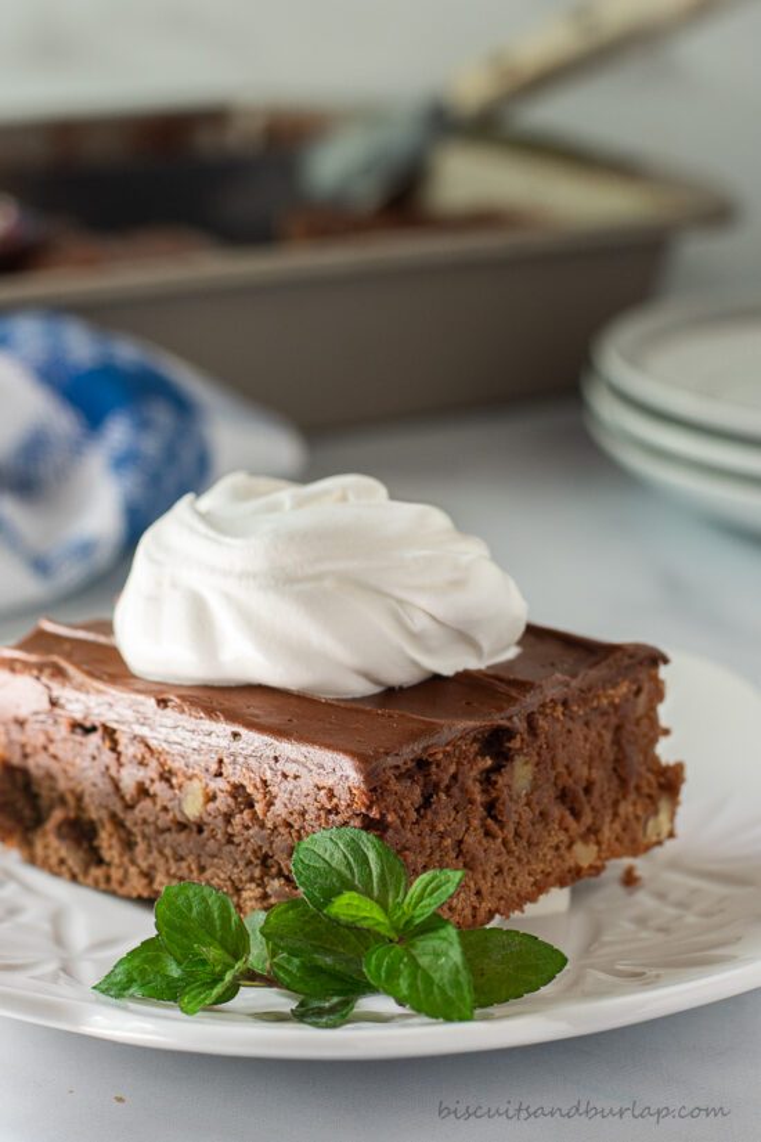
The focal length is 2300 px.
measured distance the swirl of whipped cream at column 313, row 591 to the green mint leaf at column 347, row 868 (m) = 0.05
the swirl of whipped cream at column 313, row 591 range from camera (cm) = 39
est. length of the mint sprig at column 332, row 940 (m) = 0.07
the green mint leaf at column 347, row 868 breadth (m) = 0.02
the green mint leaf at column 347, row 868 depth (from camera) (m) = 0.36
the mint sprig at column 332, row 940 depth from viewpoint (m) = 0.36
